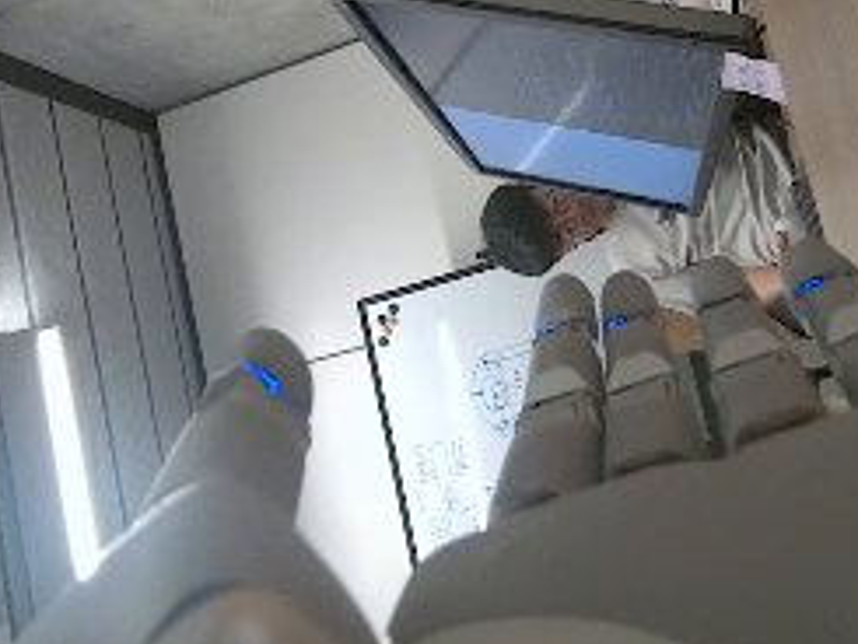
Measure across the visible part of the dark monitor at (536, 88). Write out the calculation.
True span ≈ 36.2 cm
Edge pixels: (389, 68), (729, 115)
Span in pixels = √((729 - 389)² + (115 - 68)²) = 343 px
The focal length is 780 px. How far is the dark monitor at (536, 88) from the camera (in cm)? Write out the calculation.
Depth = focal length · true span / span in pixels = 780 · 36.2 / 343 = 82.3 cm
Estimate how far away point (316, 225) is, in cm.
254.6
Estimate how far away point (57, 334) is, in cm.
181.7
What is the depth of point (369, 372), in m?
2.389
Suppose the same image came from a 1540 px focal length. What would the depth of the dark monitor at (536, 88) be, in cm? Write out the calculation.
Depth = focal length · true span / span in pixels = 1540 · 36.2 / 343 = 162.5 cm
